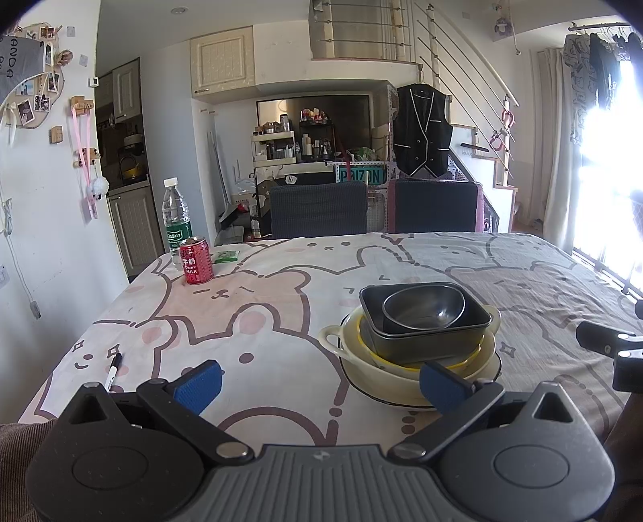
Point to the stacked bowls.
(418, 333)

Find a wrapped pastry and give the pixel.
I can't see the wrapped pastry here.

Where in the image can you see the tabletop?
(261, 313)

